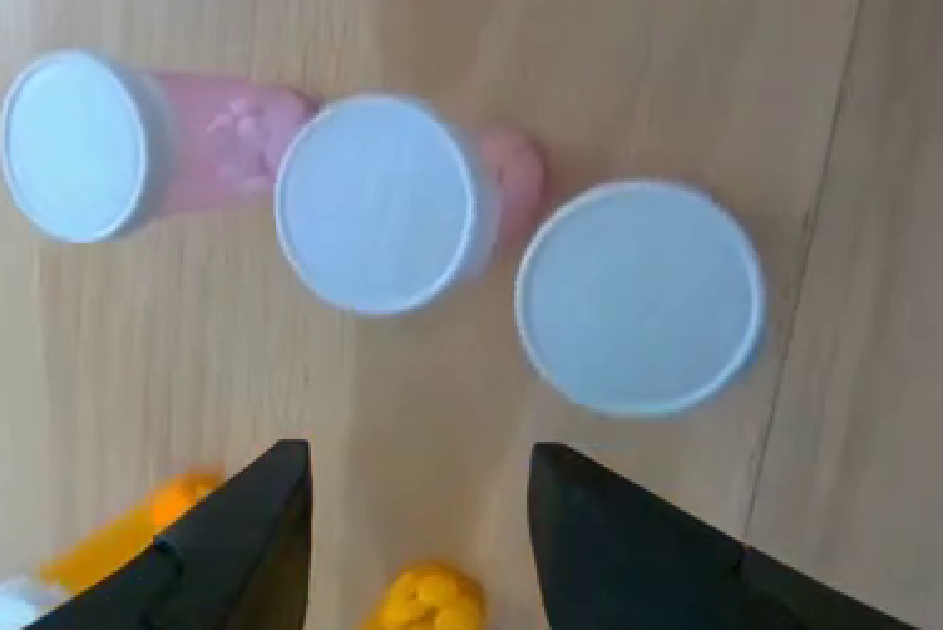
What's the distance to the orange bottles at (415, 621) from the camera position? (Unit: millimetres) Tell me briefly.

Estimated at 170 mm.

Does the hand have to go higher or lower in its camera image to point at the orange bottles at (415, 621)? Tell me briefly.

Down, as the camera sees it.

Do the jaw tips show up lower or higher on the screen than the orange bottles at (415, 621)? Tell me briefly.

In the camera image, the jaw tips appear higher than the orange bottles at (415, 621).

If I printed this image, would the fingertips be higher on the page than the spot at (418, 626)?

Yes.

